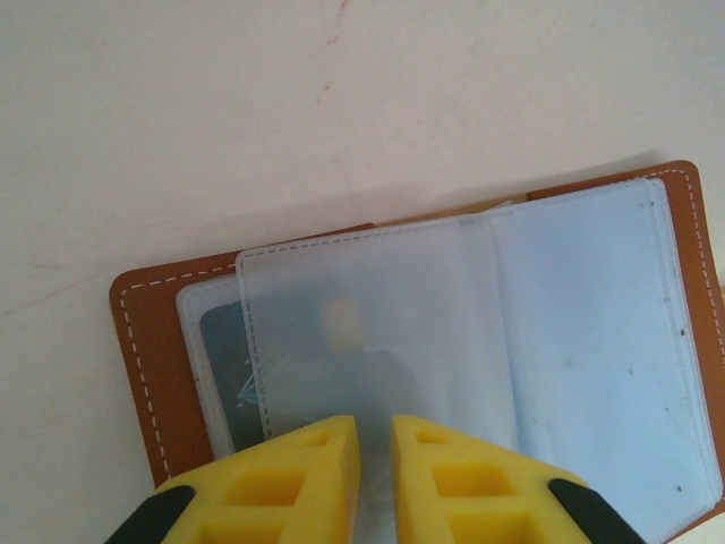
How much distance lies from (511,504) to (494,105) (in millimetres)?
98

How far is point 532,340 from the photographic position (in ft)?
0.368

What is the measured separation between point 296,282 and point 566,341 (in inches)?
2.80

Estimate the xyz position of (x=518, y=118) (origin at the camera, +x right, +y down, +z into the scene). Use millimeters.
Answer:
(43, -42, 122)

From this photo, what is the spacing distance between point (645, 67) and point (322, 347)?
0.131 meters

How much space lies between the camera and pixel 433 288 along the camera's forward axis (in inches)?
4.17

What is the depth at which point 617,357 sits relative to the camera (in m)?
0.119

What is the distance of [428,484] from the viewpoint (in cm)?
6.3

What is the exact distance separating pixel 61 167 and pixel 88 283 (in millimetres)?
24

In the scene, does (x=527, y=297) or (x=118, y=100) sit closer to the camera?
(x=118, y=100)

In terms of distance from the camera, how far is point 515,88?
122 millimetres

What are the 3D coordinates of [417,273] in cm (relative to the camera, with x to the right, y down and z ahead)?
(1.3, 0.1, 10.5)

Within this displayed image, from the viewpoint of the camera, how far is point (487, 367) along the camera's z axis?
109 millimetres

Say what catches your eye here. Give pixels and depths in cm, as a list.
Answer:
- worktop (228, 113): 9.8 cm
- card holder (142, 363): 8.9 cm

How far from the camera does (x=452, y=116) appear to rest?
0.115m

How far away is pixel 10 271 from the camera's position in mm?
84

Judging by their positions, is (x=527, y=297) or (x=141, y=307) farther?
(x=527, y=297)

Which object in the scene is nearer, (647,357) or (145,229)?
(145,229)
